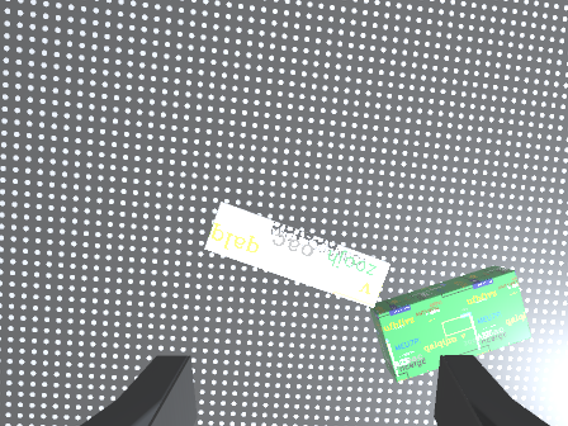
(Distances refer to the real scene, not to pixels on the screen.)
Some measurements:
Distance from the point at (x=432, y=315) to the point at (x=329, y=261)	11.0 cm
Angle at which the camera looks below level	89 deg
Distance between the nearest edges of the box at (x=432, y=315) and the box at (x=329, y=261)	0.8 cm
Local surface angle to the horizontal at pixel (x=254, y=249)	0 deg
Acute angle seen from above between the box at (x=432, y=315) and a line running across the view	17 deg
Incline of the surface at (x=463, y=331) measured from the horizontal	0 deg
